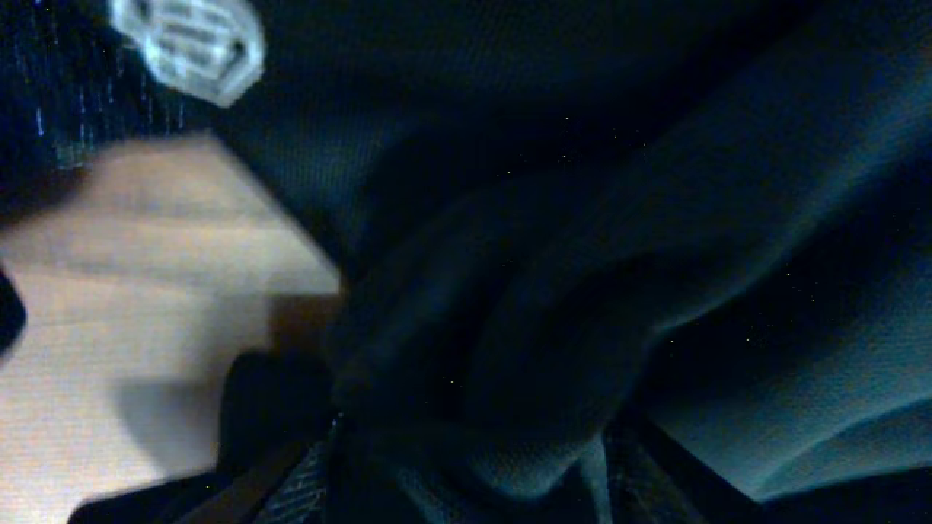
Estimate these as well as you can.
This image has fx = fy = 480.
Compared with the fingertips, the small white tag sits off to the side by 1.7 inches to the left.
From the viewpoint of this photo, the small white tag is 3.0 inches away.
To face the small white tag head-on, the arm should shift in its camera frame up.
